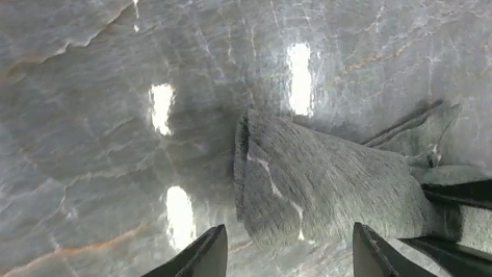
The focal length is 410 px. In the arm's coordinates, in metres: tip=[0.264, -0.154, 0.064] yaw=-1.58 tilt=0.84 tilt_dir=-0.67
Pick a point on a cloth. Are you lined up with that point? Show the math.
Cloth: at (307, 182)
Spot straight below the gripper: (249, 214)
Offset right in the picture ≈ 0.024 m
Offset up in the picture ≈ 0.012 m
Picture right, in the arm's axes = (cos(yaw), sin(yaw)) = (cos(-1.58), sin(-1.58)) = (-0.009, -1.000)
Picture up, in the arm's axes = (-sin(yaw), cos(yaw)) = (1.000, -0.009)
Move = offset right × picture right + offset up × picture up = 0.024 × (-0.009, -1.000) + 0.012 × (1.000, -0.009) = (0.012, -0.024) m
Goal = tip + move = (0.264, -0.154) + (0.012, -0.024) = (0.276, -0.178) m
Distance to move = √(0.012² + (-0.024)²) = 0.027 m
Lined up (within 0.02 m)? 0.027 ≥ 0.02, so no
